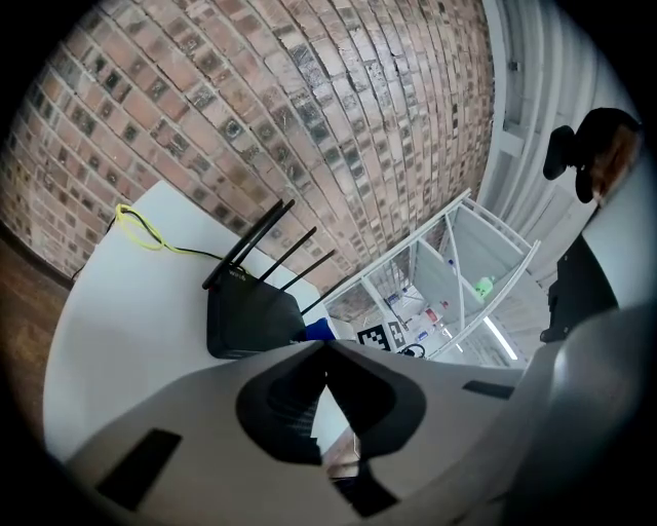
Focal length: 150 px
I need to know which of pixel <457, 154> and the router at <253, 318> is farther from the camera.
Pixel <457, 154>
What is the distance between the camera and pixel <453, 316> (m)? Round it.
1.02 metres
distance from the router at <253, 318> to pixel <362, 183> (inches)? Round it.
22 inches
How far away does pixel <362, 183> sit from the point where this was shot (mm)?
548 millimetres
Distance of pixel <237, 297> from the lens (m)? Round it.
0.26 metres
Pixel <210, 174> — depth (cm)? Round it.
32 centimetres
